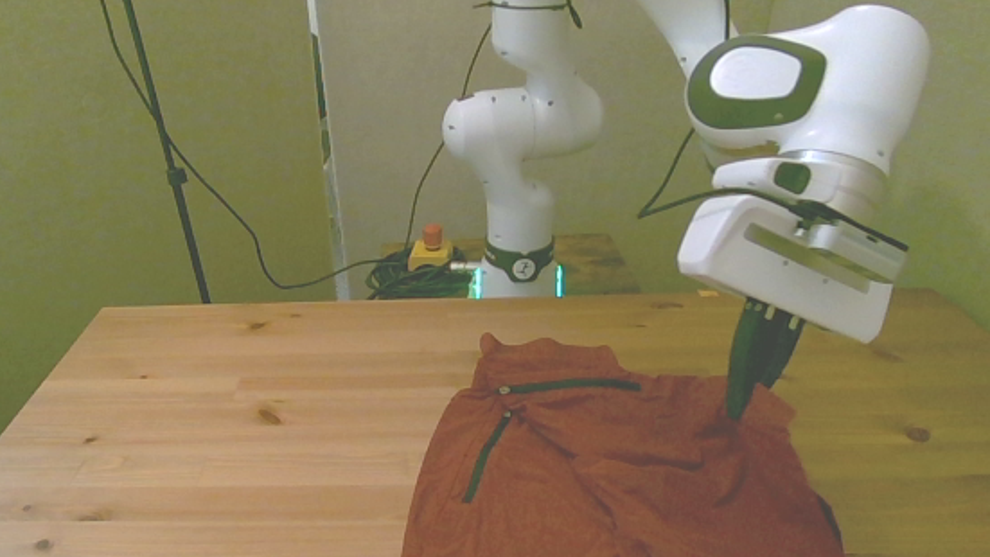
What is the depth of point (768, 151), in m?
0.639
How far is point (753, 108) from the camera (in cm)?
58.0
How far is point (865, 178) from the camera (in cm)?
54.9
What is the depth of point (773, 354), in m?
0.594
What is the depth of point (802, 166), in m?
0.547
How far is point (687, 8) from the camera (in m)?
0.721
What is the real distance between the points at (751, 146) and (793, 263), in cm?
12.1
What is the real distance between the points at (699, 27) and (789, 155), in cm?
22.5
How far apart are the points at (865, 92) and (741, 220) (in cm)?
13.6
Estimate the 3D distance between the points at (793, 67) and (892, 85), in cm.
7.2
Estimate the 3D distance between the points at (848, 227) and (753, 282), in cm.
9.1
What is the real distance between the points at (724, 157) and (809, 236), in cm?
12.5
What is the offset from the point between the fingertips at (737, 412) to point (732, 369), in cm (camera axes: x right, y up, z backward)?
-0.4, 3.7, -0.1
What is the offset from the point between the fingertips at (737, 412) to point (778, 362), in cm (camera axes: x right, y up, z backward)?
3.0, 4.4, 1.1
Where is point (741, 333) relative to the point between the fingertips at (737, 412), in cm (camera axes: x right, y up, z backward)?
0.1, 6.8, 0.4
